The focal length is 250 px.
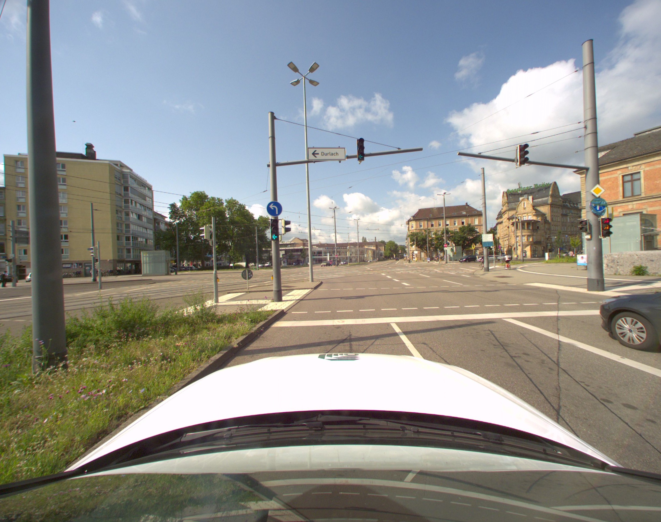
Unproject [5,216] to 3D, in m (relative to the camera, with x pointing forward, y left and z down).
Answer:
(45.28, 60.28, -7.81)

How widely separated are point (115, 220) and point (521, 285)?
2694 inches

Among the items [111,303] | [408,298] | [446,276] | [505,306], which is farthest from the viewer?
[446,276]

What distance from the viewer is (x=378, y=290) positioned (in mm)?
12796

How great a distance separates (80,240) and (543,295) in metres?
69.5

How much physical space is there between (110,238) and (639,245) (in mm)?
75301

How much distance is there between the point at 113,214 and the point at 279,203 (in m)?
60.2

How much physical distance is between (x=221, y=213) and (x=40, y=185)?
6133 centimetres

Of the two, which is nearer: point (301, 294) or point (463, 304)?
point (463, 304)

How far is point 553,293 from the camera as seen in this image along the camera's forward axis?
10.5m

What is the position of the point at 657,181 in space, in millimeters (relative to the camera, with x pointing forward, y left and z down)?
(24315, -31735, -7568)

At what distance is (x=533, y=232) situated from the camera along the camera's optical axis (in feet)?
262

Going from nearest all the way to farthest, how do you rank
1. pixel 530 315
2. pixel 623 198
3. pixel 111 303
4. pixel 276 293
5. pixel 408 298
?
1. pixel 111 303
2. pixel 530 315
3. pixel 408 298
4. pixel 276 293
5. pixel 623 198

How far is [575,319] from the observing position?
6097 millimetres

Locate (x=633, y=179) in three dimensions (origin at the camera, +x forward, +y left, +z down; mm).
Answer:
(25779, -31132, -8270)

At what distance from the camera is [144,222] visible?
61473 mm

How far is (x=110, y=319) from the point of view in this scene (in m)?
4.98

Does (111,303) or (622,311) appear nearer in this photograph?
(622,311)

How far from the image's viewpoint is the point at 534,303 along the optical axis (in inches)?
326

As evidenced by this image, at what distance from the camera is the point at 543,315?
6.55 meters

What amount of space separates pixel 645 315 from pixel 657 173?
114 ft

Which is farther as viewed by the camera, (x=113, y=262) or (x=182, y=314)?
(x=113, y=262)

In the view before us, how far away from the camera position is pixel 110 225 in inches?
1956
